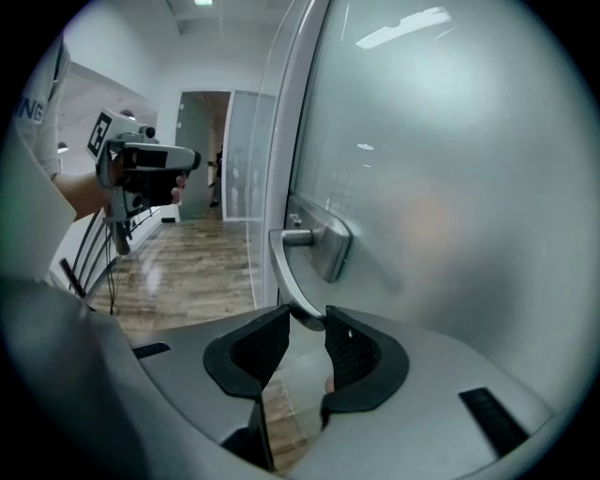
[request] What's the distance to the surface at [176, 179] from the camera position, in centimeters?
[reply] approx. 15.3 centimeters
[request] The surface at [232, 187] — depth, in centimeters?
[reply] approx. 202.4 centimeters
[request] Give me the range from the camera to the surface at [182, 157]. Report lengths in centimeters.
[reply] approx. 13.4 centimeters
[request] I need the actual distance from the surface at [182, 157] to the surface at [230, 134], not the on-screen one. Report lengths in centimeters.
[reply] approx. 225.5 centimeters
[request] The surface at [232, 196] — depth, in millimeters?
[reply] approx. 2079 millimeters
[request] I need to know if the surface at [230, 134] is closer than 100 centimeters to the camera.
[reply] no
